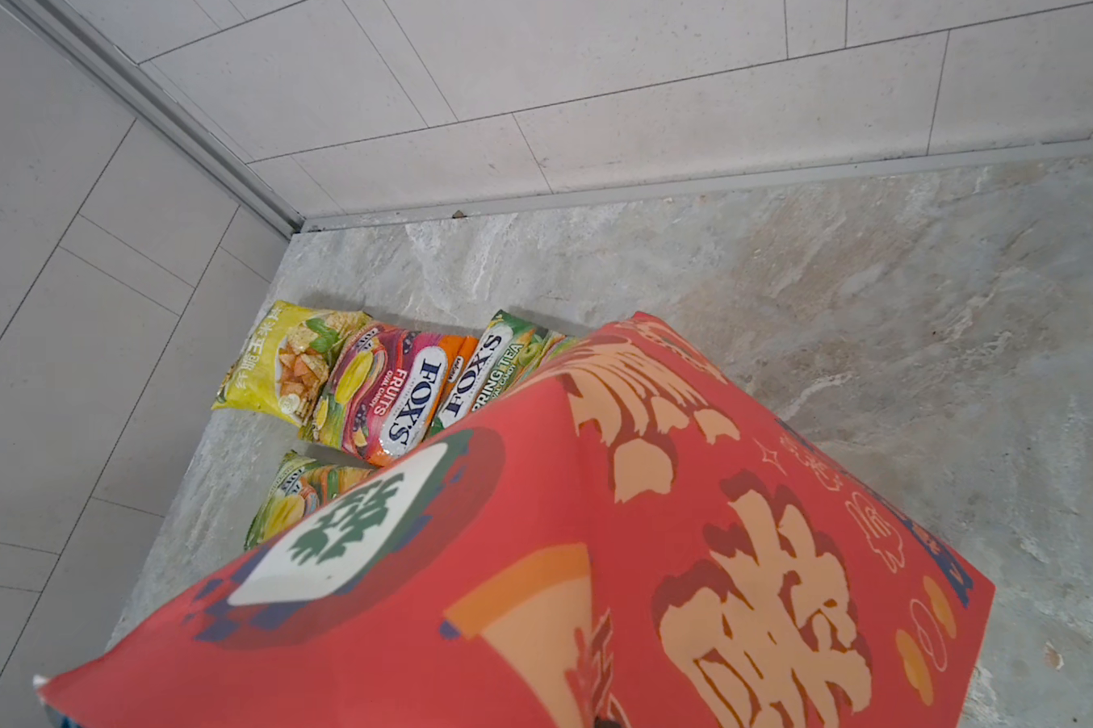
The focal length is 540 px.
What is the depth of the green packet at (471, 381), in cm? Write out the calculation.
Real size ≈ 11.1 cm
Edges: (433, 418), (532, 323)
Size in the image = sqrt((532 - 433)^2 + (418 - 323)^2) = 137 px
Depth = focal length * real size / size in the image = 540 * 11.1 / 137 = 43.8 cm
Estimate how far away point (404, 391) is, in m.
0.487
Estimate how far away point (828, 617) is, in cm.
15.1
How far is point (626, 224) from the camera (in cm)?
48.9
